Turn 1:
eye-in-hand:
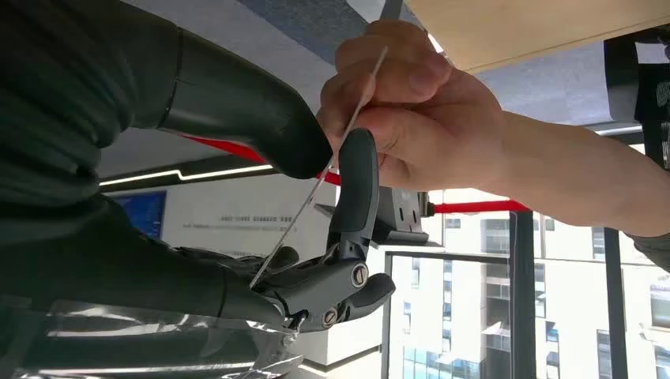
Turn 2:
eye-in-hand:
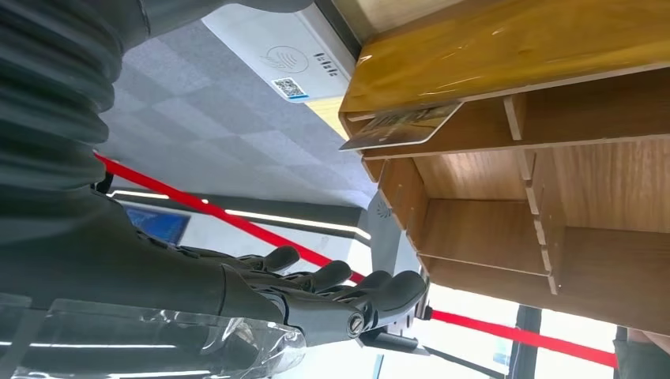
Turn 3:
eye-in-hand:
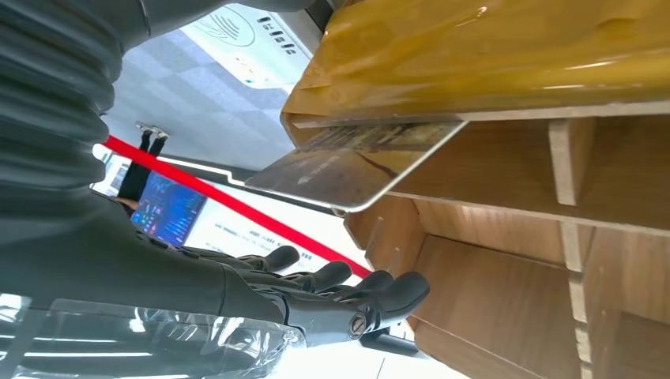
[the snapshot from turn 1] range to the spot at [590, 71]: 7 ft.
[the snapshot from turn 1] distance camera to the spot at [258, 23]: 5 ft.
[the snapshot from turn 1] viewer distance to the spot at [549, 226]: 10 ft.
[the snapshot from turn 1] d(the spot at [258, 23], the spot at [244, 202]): 7 ft.
